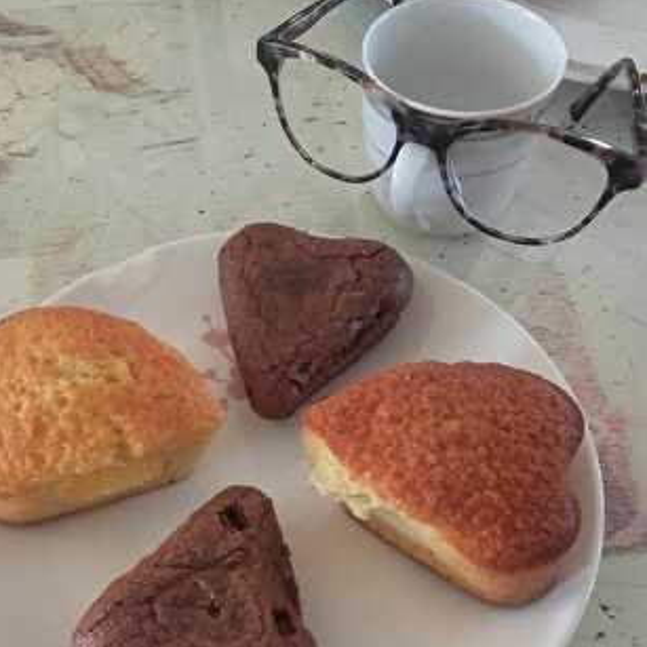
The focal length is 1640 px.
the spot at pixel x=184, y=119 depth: 69.3 centimeters.
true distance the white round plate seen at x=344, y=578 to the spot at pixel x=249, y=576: 4.0 centimeters.
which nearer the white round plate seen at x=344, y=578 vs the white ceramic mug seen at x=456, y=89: The white round plate.
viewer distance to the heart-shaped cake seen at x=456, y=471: 49.7 centimeters.
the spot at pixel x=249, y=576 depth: 48.6 centimeters.
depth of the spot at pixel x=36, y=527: 52.3 centimeters.
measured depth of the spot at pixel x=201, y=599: 48.2 centimeters.
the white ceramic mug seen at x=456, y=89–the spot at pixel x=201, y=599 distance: 25.2 centimeters.
